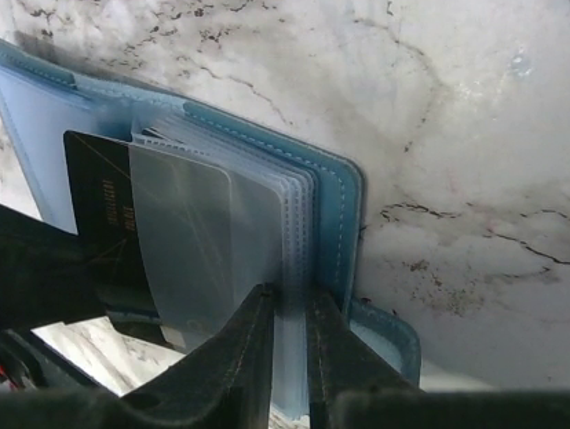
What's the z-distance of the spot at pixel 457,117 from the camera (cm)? 10.1
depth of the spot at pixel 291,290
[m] 0.144
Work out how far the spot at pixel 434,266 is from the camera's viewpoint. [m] 0.122
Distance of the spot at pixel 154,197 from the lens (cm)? 15.6
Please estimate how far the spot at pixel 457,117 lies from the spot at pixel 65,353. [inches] 13.9
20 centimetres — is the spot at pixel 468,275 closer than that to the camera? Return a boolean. True
